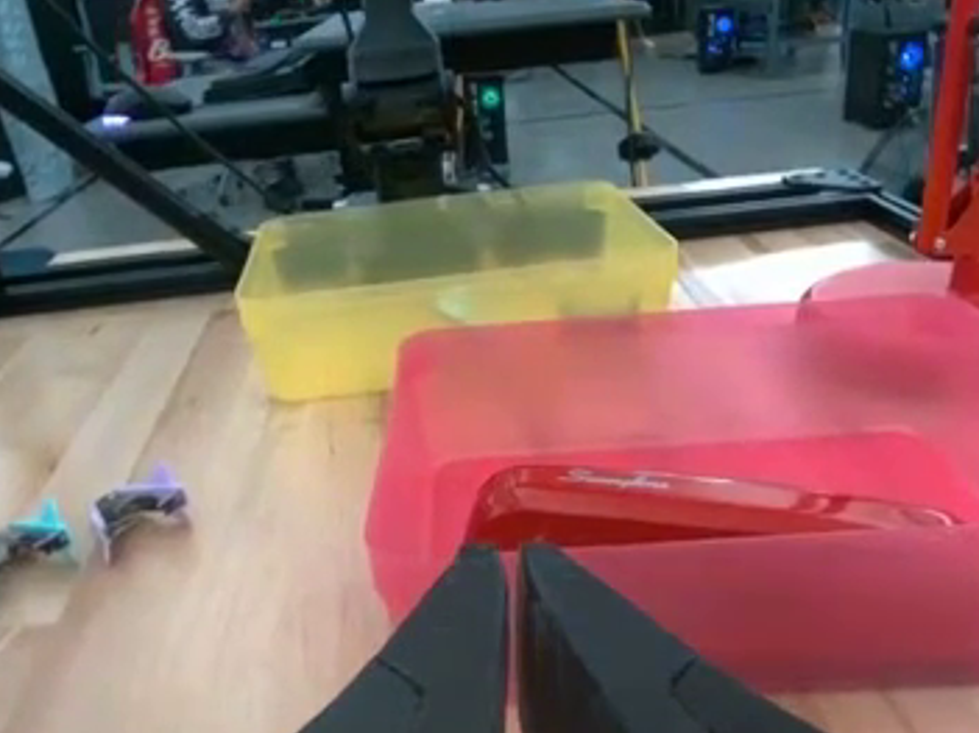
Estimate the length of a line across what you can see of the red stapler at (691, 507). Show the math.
True size ≈ 15.4 cm
Opposite edges: (475, 507), (913, 507)
Size in the image = 913 - 475 = 438 px
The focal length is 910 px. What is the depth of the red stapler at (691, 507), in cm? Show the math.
Depth = focal length × true size / size in the image = 910 × 15.4 / 438 = 32.0 cm
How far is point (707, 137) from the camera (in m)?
4.654
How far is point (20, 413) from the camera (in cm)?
56.2
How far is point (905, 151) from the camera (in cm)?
249.9
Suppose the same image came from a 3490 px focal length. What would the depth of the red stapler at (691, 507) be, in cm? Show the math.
Depth = focal length × true size / size in the image = 3490 × 15.4 / 438 = 122.7 cm
